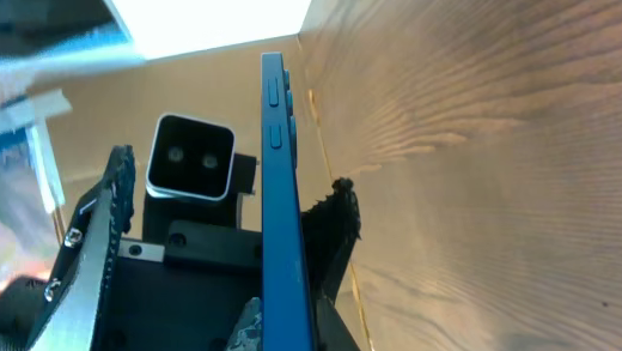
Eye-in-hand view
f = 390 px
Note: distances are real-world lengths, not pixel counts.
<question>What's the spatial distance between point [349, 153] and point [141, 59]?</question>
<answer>485 mm.</answer>
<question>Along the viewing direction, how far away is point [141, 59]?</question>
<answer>804 mm.</answer>
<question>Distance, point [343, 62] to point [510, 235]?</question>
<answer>394 mm.</answer>
